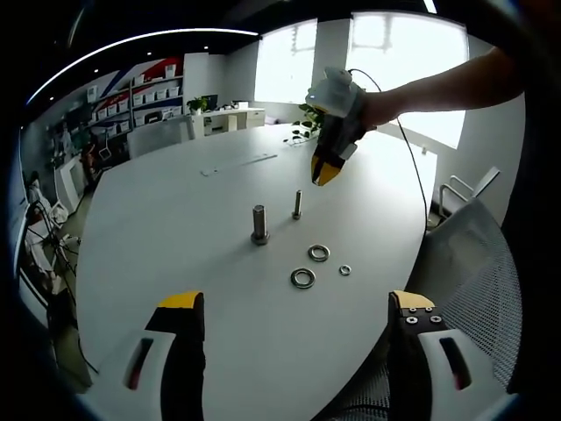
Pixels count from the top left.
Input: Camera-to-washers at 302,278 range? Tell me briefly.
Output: Roughly 26 cm from the viewpoint.
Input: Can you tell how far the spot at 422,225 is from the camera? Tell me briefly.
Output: Roughly 38 cm from the viewpoint.
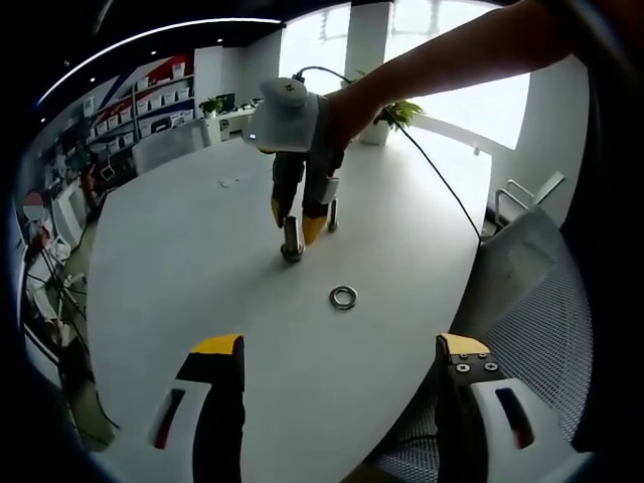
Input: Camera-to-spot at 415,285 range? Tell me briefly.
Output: Roughly 29 cm from the viewpoint.
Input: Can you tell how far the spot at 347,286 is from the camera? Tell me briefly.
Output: Roughly 28 cm from the viewpoint.
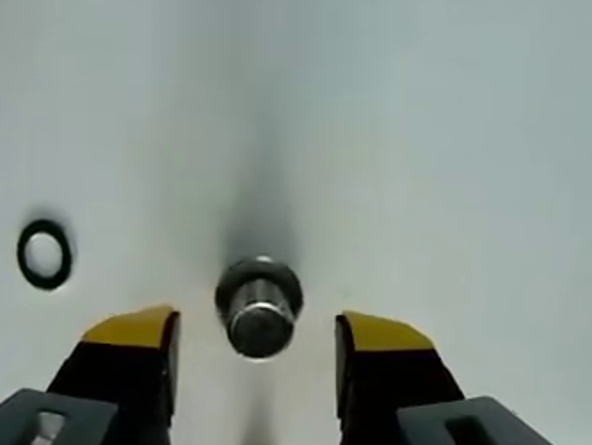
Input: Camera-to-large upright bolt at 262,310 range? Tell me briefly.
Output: Roughly 10 cm from the viewpoint.
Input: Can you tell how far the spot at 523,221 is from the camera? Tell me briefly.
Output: Roughly 18 cm from the viewpoint.
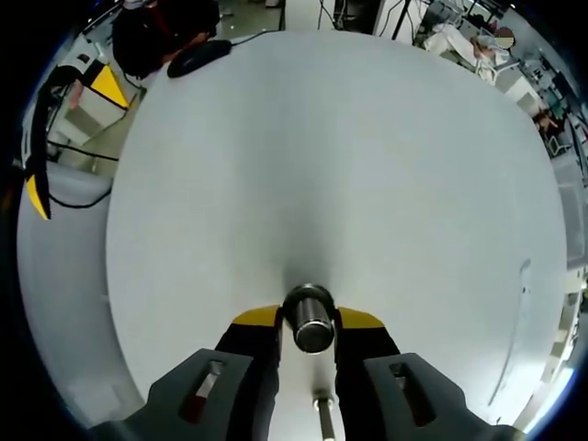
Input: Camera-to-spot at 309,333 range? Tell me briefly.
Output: Roughly 8 cm from the viewpoint.
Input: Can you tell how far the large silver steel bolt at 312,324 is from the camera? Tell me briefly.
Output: Roughly 8 cm from the viewpoint.
